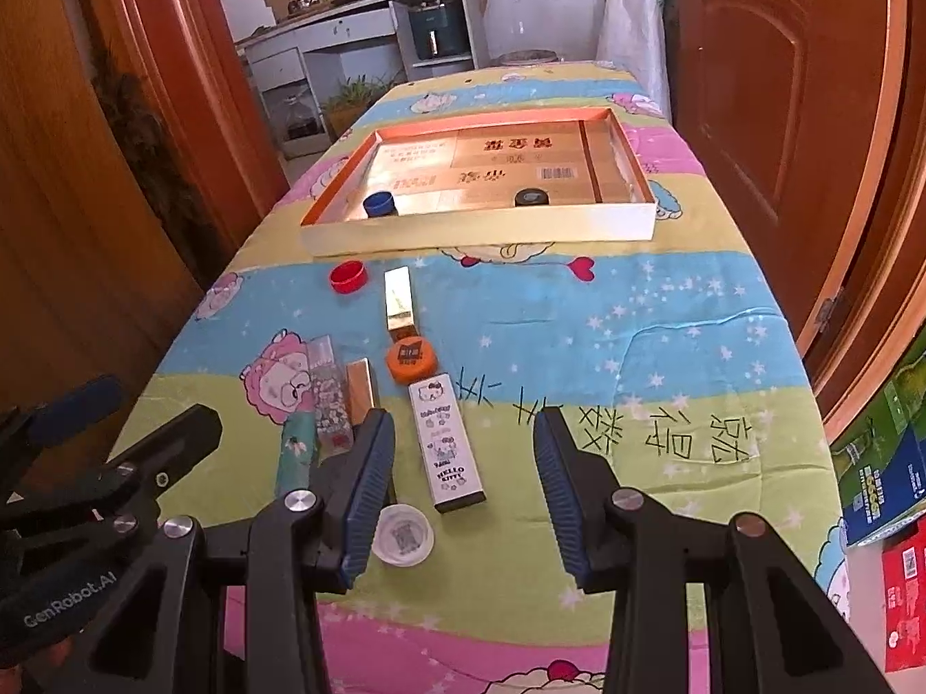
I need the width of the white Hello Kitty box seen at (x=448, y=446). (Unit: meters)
0.025 m
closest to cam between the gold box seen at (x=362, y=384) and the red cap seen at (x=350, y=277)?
The gold box
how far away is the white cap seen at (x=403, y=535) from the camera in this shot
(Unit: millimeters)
180 mm
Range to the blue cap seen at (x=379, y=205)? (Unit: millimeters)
396 mm
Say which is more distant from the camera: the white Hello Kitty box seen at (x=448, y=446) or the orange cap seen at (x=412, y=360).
The orange cap
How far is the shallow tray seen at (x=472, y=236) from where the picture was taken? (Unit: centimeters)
33.0 cm
